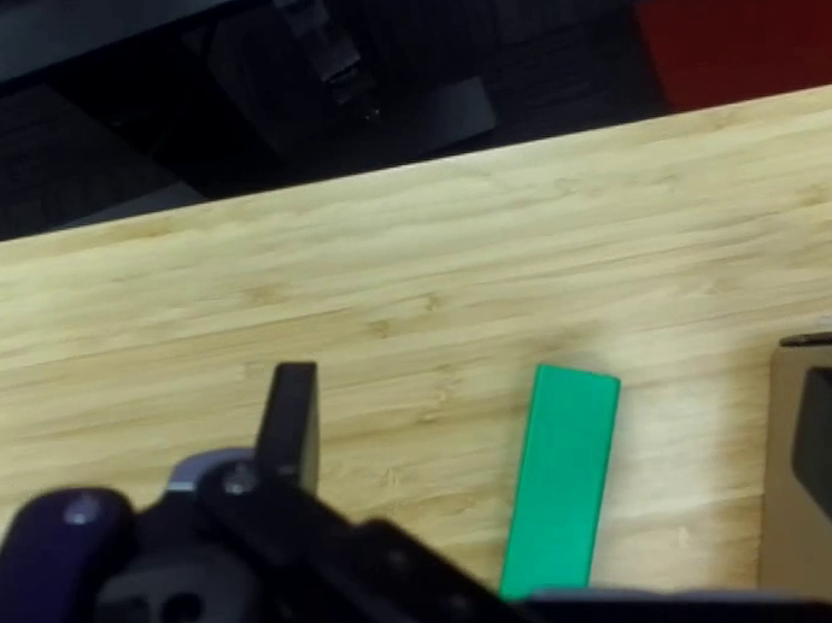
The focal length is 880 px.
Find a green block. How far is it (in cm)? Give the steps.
Location: (573, 409)
Opposite edges: (518, 480), (602, 494)
Span in the image = √((602 - 518)² + (494 - 480)²) = 85 px
True span ≈ 2.9 cm
Depth = focal length × true span / span in the image = 880 × 2.9 / 85 = 30.0 cm
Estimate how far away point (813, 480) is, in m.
0.156
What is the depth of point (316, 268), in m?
0.336
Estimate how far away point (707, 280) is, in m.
0.326
